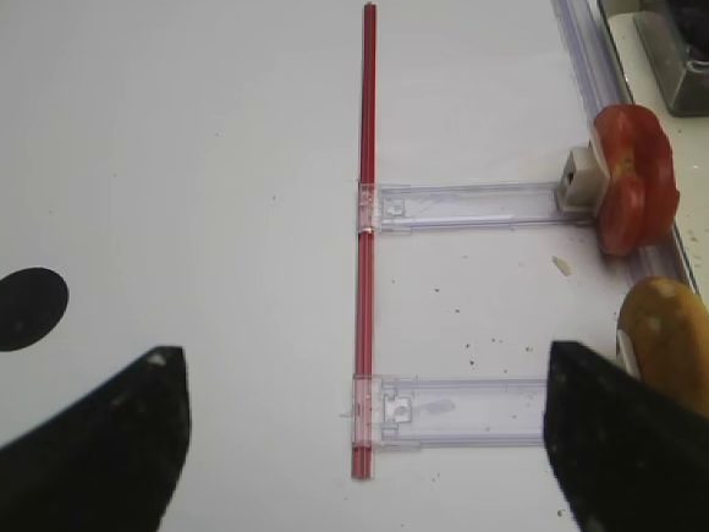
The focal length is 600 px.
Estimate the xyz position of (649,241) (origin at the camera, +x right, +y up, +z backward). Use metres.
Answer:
(0.165, 0.014, -0.334)

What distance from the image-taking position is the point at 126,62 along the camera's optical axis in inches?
19.56

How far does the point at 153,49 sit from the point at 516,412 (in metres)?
0.406

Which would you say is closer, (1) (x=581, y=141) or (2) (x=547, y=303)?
(2) (x=547, y=303)

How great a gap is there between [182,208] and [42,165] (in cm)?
12.1

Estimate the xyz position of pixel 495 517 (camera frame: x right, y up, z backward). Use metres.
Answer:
(0.068, -0.122, -0.295)

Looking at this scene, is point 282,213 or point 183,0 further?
point 183,0

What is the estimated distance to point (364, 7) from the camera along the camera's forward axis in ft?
1.662

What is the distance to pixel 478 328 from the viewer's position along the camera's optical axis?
34.9cm

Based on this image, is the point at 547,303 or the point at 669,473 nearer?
the point at 669,473

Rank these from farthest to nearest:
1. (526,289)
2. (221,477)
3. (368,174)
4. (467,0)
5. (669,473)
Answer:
(467,0) > (368,174) > (526,289) > (221,477) > (669,473)

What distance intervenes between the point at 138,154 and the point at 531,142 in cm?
28.5

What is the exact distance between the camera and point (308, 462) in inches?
12.50

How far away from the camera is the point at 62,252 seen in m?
0.401

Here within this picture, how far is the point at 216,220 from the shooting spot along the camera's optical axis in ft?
1.328

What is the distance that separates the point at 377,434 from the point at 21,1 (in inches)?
20.17

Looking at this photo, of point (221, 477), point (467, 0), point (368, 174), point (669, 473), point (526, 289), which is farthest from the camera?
point (467, 0)

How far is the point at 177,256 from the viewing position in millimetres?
392

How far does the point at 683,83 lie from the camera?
392 mm

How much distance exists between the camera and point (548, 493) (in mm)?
300

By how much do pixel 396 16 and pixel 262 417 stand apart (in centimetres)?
34.9

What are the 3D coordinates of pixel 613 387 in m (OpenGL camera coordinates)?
(0.041, -0.019, -0.097)

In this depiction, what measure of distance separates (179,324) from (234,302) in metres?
0.035
